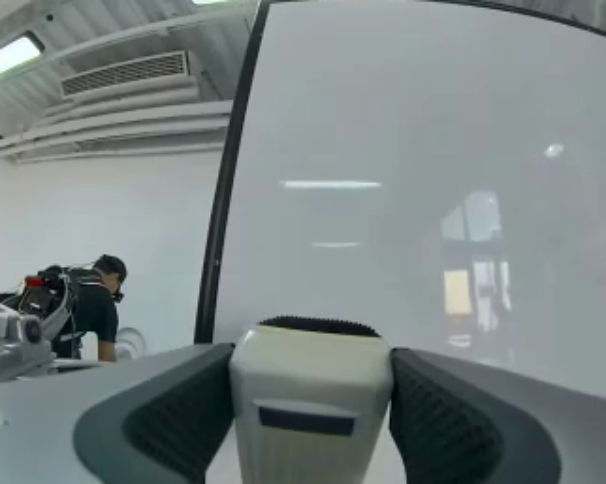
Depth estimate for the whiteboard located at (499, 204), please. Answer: 0.274 m
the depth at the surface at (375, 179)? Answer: 0.296 m
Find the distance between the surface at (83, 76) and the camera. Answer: 1.754 m
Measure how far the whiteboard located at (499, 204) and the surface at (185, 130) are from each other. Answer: 2.631 m
